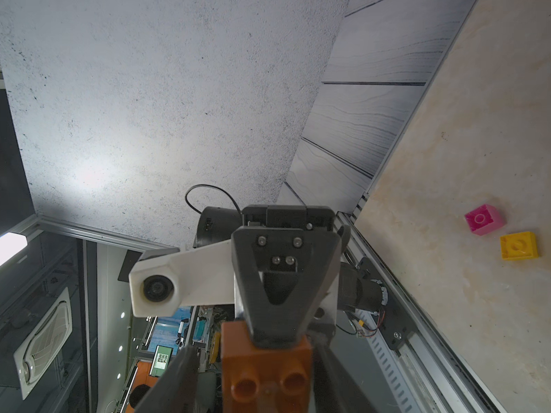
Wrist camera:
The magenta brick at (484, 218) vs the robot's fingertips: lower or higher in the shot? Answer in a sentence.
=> In the shot, the magenta brick at (484, 218) appears higher than the robot's fingertips.
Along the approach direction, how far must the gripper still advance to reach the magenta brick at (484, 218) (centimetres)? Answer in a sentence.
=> In the pointing direction, the distance still to close between the jaws and the magenta brick at (484, 218) is 24.3cm.
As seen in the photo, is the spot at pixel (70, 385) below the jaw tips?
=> Yes.
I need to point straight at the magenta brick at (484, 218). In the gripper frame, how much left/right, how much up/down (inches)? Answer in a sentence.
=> Aligning the claw with the magenta brick at (484, 218) in the tool frame takes 13.1in right and 2.5in down.
